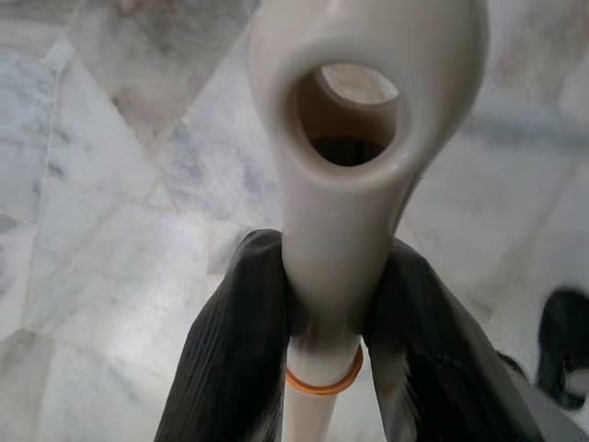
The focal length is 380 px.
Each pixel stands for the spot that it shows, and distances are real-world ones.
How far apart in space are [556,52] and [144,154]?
2.368 feet

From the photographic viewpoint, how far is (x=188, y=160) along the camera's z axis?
0.693 m

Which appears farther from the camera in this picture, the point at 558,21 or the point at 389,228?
the point at 558,21

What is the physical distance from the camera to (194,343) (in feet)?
0.200

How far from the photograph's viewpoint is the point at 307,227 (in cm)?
6.5

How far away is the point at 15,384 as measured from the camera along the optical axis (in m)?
0.780

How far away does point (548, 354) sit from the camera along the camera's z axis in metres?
0.606

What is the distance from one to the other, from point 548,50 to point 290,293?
0.713 metres

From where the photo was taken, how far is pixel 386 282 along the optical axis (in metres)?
0.075

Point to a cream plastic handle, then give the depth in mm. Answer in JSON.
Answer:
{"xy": [353, 139], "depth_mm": 66}

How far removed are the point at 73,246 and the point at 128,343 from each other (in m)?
0.221

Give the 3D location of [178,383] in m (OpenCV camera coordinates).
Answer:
(-0.019, 0.026, 0.058)

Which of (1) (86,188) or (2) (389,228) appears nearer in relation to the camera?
(2) (389,228)

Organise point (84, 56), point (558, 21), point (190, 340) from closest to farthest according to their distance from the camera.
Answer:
point (190, 340) < point (558, 21) < point (84, 56)

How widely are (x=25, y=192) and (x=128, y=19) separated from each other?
0.403 metres

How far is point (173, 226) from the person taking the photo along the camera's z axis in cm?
70.1

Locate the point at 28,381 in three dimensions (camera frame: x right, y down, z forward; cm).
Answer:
(-55.3, 34.0, 77.3)

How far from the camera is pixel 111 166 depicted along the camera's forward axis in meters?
0.723
